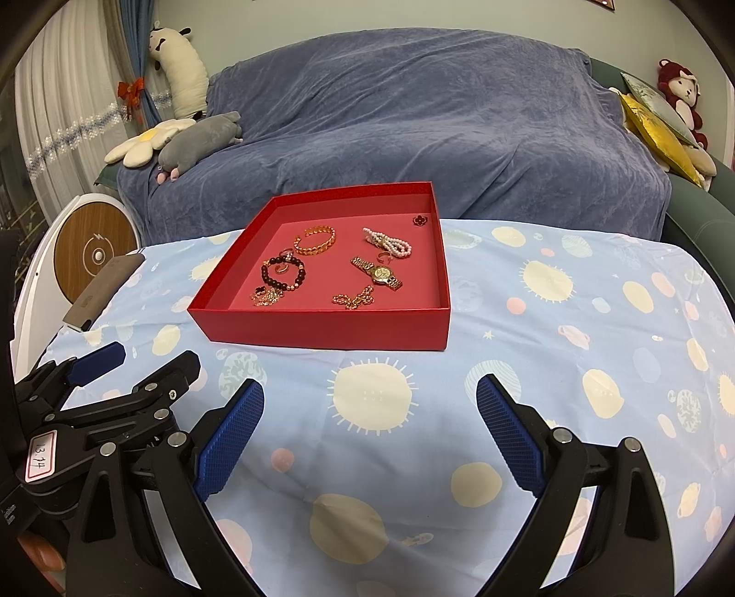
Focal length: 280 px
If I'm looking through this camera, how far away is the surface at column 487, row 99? The surface at column 487, row 99 has a depth from the camera of 33.2 inches.
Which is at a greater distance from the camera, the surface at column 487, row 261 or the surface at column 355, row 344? Checking the surface at column 487, row 261 against the surface at column 355, row 344, the farther from the camera turns out to be the surface at column 487, row 261.
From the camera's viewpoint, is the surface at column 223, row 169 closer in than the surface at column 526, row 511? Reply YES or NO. NO.
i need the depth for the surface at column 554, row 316 The range from the camera to the surface at column 554, row 316 is 9.2 inches.
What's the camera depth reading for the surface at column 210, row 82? The distance from the camera to the surface at column 210, row 82 is 44.0 inches.
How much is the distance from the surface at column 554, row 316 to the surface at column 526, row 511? The real-world distance between the surface at column 554, row 316 and the surface at column 526, row 511 is approximately 7.2 inches.
